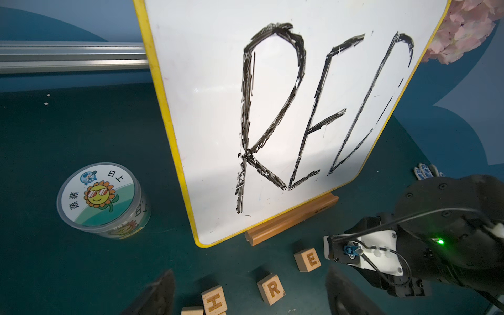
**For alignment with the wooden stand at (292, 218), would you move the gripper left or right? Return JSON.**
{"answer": "right"}

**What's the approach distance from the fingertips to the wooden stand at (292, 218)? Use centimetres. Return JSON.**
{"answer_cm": 16.9}

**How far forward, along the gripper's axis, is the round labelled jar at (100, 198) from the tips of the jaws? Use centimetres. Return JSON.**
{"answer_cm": 11.4}

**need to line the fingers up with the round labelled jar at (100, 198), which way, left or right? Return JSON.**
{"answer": "left"}

